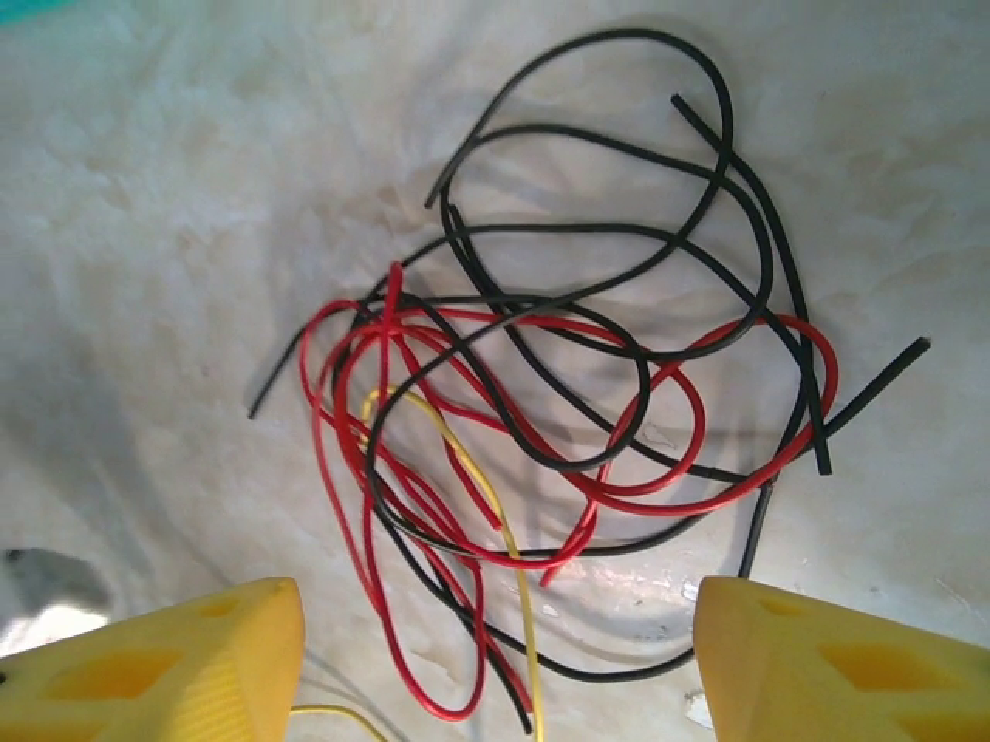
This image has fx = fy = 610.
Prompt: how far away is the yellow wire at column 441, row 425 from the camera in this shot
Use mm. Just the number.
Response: 237

